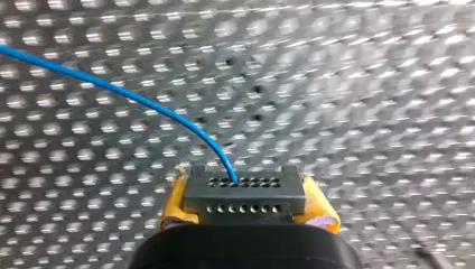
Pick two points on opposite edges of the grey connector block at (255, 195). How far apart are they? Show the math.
Real size ≈ 3.9 cm
Edge pixels: (185, 195), (304, 195)
Size in the image = 304 - 185 = 119 px
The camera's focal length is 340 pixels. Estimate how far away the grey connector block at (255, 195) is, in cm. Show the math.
Distance from the camera = focal length × real size / size in the image = 340 × 3.9 / 119 = 11.1 cm
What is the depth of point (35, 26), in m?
0.209
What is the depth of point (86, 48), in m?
0.214
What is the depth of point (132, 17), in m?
0.207
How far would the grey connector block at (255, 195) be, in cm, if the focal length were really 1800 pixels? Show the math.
Distance from the camera = focal length × real size / size in the image = 1800 × 3.9 / 119 = 59.0 cm
